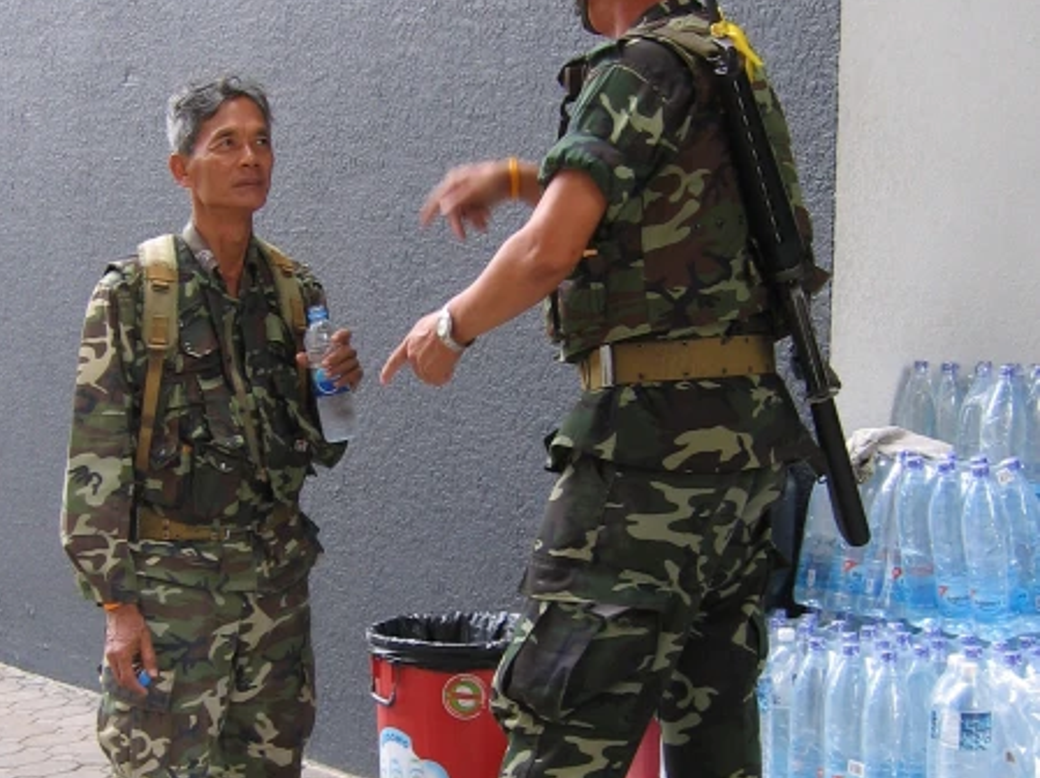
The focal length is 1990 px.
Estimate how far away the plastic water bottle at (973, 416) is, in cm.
501.6
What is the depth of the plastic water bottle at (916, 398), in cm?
505.1
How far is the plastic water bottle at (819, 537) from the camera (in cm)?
491.0
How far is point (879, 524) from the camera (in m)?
4.820
